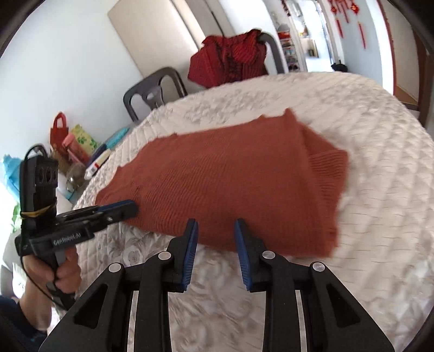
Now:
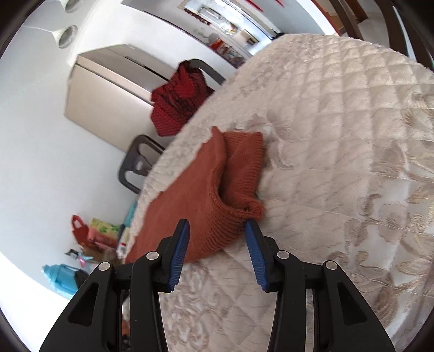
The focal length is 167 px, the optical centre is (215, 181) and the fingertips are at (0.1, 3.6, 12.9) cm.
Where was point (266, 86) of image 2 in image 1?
[347, 110]
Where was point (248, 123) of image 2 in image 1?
[326, 131]
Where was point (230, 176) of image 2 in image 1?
[306, 173]
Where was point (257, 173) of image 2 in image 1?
[338, 192]
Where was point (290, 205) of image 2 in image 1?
[359, 241]
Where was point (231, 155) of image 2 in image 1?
[312, 153]
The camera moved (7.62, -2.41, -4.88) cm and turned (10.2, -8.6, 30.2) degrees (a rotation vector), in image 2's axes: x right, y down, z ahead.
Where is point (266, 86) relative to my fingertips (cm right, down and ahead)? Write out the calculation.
Same point in image 1: (347, 110)
Lens distortion: too large to triangulate
Depth by eye: about 22.5 cm
Right of the camera: about 8.0 cm
Down from the camera: about -15.2 cm
Offset = (right, down, depth) - fingertips = (8.0, -15.2, 22.5) - (0.1, 3.6, 12.9) = (7.9, -18.8, 9.6) cm
Between the fingers? no
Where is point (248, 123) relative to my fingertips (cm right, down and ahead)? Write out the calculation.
Same point in image 1: (326, 131)
Lens distortion: too large to triangulate
Depth by eye: about 21.3 cm
Right of the camera: about 4.5 cm
Down from the camera: about -7.9 cm
Offset = (right, down, depth) - fingertips = (4.5, -7.9, 21.3) - (0.1, 3.6, 12.9) = (4.4, -11.5, 8.4) cm
Between the fingers? no
